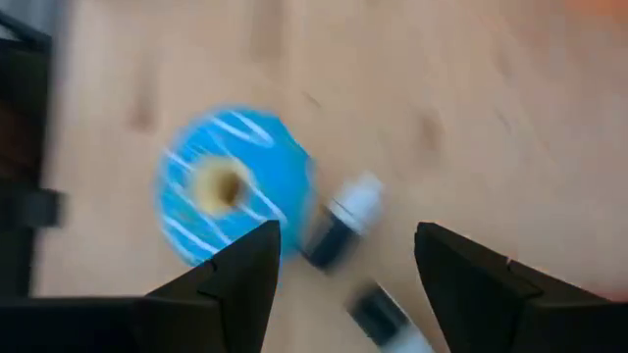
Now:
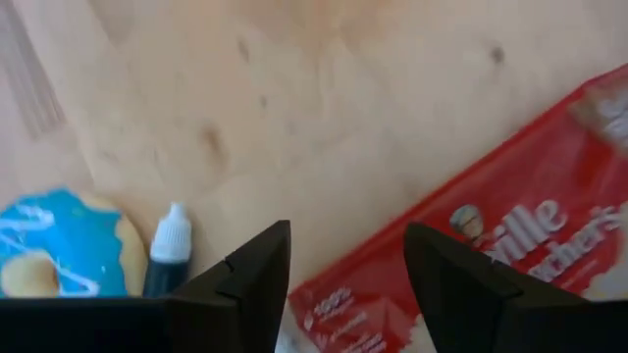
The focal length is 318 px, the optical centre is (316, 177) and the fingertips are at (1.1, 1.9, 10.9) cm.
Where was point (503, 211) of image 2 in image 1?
out of view
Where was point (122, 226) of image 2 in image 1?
[315, 173]
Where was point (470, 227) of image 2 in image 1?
out of view
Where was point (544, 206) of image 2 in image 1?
out of view
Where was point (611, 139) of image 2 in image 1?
out of view
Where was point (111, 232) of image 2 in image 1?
[308, 174]
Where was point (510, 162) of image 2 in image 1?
out of view
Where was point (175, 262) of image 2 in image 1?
[355, 228]
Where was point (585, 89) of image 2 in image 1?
out of view
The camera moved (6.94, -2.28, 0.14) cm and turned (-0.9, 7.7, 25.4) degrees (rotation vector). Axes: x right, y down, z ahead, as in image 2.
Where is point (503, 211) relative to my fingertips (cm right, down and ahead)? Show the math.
Match in image 1: out of view, so can't triangulate
Depth ≈ 11.4 cm
Right of the camera = (x − centre x) × depth / focal length = (503 − 316) × 11.4 / 318 = 6.7 cm
Down from the camera = (y − centre y) × depth / focal length = (211 − 177) × 11.4 / 318 = 1.2 cm
Offset = (right, down, depth) − fingertips = (6.7, 1.2, 11.4) − (1.1, 1.9, 10.9) = (5.6, -0.7, 0.5) cm
Would the fingertips close on that exact spot? no
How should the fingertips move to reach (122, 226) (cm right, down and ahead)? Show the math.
Match in image 1: (315, 173)
Lens distortion: small
With the camera's turn undone = (315, 173) rotated by (0.9, -7.7, -25.4) degrees = (271, 178)
Disparity in x = 271 − 122 = 149 px
Pixels from centre = 271 − 316 = -45 px
Depth = (focal length × move right − pixels from centre × move ahead) / disparity = (318 × 6.94 − (-45) × 0.14) / 149 = (2206.92 − (-6.3)) / 149 = 2213.22 / 149 = 14.9 cm
Right of the camera = (x − centre x) × depth / focal length = (122 − 316) × 14.9 / 318 = -9.1 cm
Down from the camera = (y − centre y) × depth / focal length = (226 − 177) × 14.9 / 318 = 2.3 cm
Offset = (right, down, depth) − fingertips = (-9.1, 2.3, 14.9) − (1.1, 1.9, 10.9) = (-10.2, 0.4, 4.0) cm
Would the fingertips close on that exact spot? no
